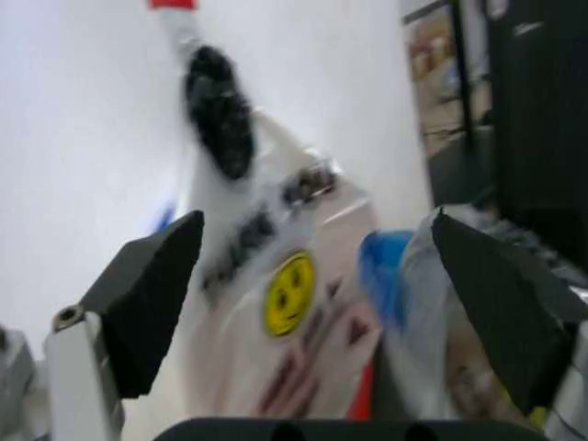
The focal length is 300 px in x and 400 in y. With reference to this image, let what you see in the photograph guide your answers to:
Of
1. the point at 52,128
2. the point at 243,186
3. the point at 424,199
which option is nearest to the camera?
the point at 52,128

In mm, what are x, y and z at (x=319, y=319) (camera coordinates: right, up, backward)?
(41, -111, -451)

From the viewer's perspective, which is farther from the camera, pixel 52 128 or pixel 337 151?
pixel 337 151

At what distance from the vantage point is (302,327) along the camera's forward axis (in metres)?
0.423

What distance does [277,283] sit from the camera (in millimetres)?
404

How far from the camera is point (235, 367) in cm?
34.7

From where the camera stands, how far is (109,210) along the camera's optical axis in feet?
1.010

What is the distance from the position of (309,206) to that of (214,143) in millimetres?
153

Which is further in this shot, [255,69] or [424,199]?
[424,199]

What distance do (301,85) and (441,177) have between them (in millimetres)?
1025

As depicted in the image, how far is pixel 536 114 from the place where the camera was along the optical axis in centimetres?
65.3

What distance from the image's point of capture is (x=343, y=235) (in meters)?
0.455

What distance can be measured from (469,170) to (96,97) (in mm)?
1333

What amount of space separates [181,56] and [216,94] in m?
0.064

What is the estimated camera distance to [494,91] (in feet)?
2.357

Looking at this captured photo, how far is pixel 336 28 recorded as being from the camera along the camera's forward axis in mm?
522

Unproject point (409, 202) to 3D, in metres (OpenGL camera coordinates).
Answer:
(0.273, 0.032, -0.693)

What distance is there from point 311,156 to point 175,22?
0.206 m

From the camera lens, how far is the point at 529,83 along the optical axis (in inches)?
25.33

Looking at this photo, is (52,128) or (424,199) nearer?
(52,128)

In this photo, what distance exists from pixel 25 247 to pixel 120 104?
0.134 meters

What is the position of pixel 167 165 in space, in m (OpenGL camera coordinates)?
(-0.144, 0.048, -0.345)

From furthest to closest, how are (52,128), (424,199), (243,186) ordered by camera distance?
(424,199), (243,186), (52,128)
